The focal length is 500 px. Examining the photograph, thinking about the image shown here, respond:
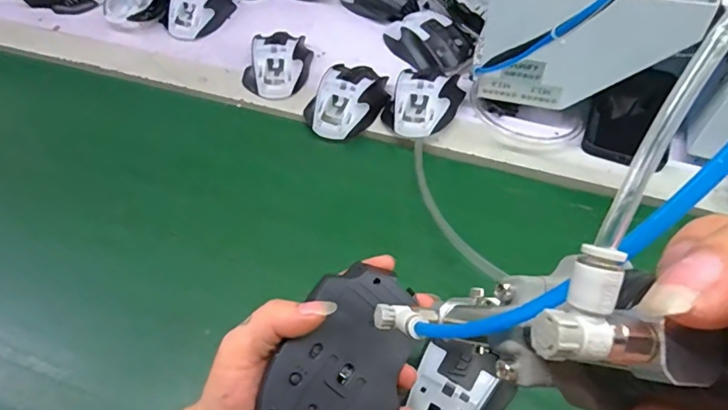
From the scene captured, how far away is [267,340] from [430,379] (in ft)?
0.450

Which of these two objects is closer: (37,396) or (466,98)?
(37,396)

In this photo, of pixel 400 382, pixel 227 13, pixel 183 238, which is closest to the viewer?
pixel 400 382

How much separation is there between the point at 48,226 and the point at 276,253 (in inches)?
8.95

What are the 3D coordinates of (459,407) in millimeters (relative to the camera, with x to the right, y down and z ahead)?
(64, 137, 333)

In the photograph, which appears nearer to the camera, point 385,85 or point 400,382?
point 400,382

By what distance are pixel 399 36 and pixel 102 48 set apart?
39.2cm

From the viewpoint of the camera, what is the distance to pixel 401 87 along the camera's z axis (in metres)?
0.528

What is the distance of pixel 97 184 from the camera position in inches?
19.92

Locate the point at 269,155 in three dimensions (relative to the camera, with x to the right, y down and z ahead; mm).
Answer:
(-103, -53, 536)

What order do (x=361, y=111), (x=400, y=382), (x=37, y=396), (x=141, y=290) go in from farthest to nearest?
(x=361, y=111) > (x=141, y=290) > (x=37, y=396) > (x=400, y=382)

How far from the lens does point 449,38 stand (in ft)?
2.044

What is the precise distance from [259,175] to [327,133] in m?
0.084

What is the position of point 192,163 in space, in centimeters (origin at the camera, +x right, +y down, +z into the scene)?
(-18.2, -4.4, 52.3)

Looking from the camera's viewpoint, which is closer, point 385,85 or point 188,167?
point 188,167

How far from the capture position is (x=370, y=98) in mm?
543

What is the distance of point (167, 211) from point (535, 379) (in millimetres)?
434

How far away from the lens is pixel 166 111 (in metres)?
0.563

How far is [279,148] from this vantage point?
540 mm

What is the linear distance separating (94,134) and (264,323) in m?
0.415

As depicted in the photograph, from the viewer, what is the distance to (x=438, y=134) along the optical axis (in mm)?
532

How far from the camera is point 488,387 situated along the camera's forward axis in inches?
13.33

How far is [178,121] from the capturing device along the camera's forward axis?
55.4 cm
